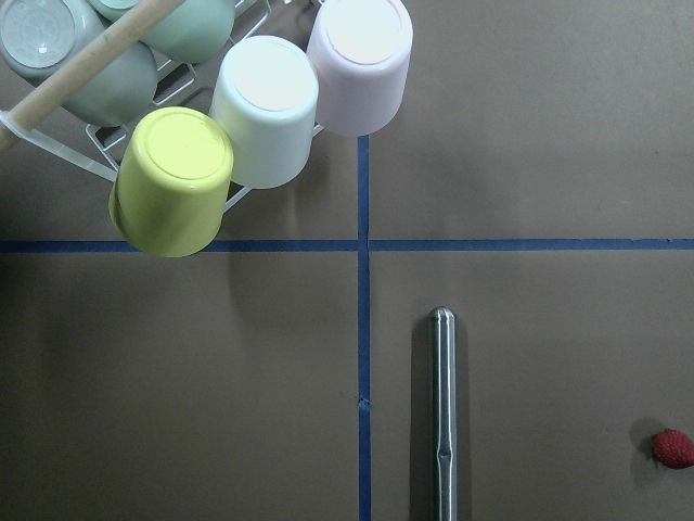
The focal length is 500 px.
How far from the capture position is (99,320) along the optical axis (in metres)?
0.431

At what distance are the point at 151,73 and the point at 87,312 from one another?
20.9cm

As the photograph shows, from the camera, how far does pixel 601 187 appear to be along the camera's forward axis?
0.440m

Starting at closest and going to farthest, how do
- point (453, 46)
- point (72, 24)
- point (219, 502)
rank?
point (72, 24), point (219, 502), point (453, 46)

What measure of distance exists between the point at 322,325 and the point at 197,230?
0.149 m

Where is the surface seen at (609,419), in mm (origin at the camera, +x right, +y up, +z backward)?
(222, -132, -426)

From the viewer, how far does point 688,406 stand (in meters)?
0.427

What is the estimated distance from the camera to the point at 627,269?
43.5 cm

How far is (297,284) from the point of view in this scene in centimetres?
43.4

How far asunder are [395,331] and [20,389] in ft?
1.058

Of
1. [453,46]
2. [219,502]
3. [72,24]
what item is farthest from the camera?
[453,46]

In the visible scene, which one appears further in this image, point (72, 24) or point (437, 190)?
point (437, 190)

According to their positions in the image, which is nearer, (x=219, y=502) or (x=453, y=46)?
(x=219, y=502)

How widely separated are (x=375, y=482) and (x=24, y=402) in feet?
1.000

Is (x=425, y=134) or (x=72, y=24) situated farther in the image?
(x=425, y=134)

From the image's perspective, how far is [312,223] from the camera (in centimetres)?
43.7

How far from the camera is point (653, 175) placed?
1.446ft

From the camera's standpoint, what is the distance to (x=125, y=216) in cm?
31.7

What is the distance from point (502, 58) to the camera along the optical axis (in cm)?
44.7

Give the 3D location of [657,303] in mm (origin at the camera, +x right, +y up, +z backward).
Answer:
(267, -34, -433)

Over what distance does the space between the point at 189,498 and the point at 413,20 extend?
1.497ft

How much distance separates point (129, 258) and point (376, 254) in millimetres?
213

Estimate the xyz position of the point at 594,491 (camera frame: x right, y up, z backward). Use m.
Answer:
(0.208, -0.191, -0.422)
